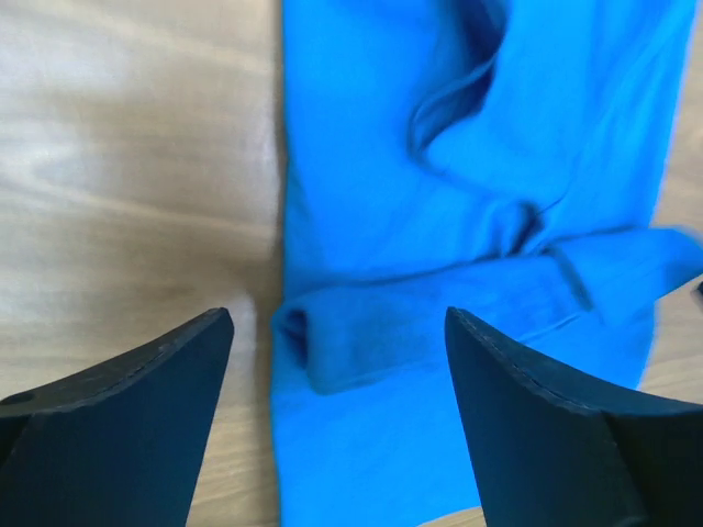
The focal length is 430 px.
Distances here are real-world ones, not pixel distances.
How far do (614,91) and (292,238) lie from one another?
7.10 inches

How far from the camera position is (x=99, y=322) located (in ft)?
0.498

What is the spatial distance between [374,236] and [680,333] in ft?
0.918

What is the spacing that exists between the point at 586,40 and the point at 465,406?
0.575ft

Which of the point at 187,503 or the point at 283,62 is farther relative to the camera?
the point at 283,62

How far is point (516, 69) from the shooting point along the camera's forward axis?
0.174 meters

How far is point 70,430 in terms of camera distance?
0.214 feet

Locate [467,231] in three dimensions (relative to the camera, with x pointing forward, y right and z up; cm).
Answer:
(20.0, 5.2, 1.8)

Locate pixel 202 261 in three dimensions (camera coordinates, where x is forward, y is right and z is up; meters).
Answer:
(0.161, -0.057, 0.003)

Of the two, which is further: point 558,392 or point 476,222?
point 476,222

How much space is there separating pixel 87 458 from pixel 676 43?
304mm

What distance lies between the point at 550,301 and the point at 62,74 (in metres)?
0.214

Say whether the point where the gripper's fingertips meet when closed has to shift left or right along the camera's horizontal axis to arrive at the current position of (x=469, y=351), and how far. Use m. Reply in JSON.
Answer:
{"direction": "right", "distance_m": 0.037}

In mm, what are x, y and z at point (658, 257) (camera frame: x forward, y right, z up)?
(229, 164, 7)

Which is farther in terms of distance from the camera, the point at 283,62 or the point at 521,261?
the point at 521,261

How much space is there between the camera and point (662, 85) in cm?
23.1

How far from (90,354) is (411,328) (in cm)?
11.9

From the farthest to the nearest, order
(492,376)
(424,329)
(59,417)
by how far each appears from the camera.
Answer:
(424,329) → (492,376) → (59,417)

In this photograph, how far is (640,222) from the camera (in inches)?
10.10

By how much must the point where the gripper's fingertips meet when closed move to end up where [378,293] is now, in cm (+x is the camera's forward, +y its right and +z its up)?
(2.2, 1.5, 0.7)

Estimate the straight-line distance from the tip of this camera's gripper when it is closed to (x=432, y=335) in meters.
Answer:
0.046

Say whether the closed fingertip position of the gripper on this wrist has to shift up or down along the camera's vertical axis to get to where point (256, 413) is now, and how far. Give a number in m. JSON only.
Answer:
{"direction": "down", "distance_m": 0.047}

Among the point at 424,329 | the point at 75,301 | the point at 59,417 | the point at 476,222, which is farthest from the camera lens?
the point at 476,222

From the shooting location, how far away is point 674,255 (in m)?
0.232

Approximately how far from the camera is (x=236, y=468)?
0.192m

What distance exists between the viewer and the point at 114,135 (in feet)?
0.454

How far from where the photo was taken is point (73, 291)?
14.6cm
